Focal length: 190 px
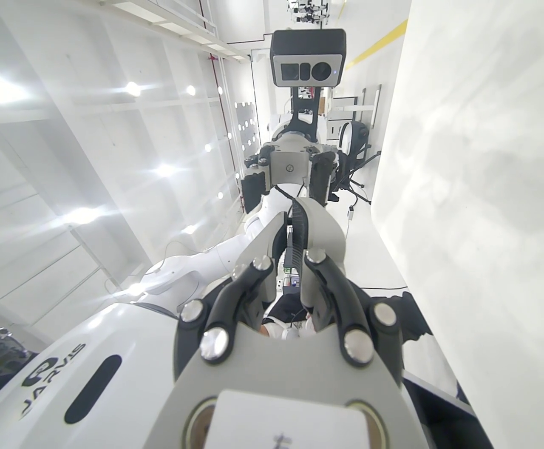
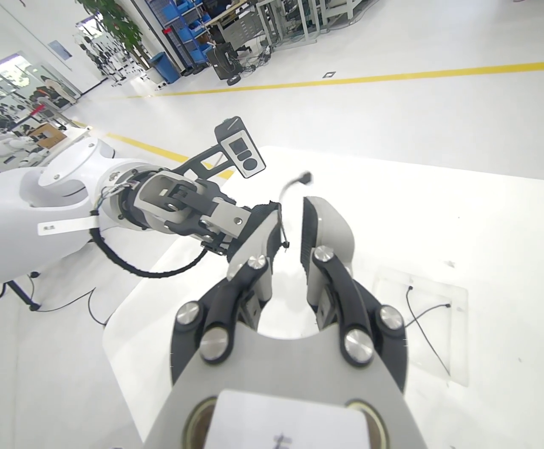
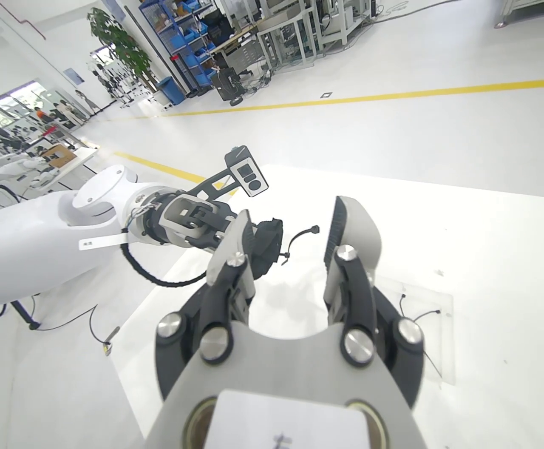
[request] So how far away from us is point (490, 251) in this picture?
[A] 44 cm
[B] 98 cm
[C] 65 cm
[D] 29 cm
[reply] D
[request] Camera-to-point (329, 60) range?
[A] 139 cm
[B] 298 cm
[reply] B
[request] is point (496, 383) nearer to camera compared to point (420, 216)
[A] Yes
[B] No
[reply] A
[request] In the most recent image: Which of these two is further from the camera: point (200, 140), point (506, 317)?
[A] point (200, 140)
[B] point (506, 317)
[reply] A
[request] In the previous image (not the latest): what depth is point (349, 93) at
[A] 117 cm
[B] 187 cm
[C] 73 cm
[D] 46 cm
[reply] B
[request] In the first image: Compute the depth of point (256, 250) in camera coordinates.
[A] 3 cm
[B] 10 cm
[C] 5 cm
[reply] B
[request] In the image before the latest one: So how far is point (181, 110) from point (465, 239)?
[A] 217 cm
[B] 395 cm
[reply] B
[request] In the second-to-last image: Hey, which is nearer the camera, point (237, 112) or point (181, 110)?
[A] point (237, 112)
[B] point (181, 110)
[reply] A
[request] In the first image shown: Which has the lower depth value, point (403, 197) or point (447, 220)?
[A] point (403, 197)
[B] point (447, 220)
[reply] B
